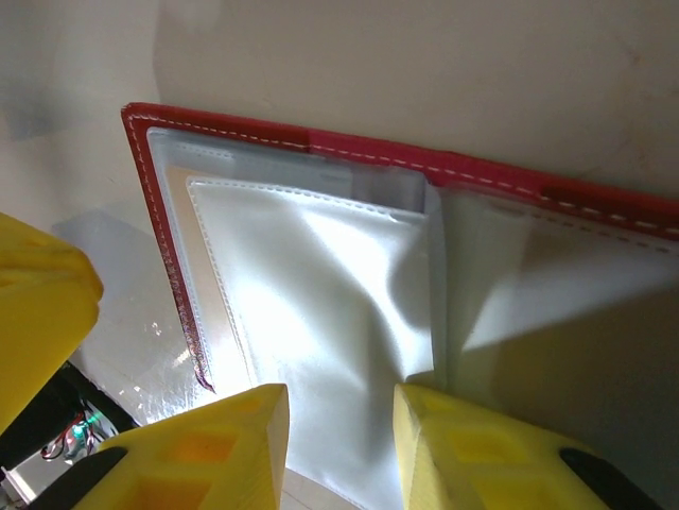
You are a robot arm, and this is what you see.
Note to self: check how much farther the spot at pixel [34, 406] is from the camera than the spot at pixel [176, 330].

0.146 m.

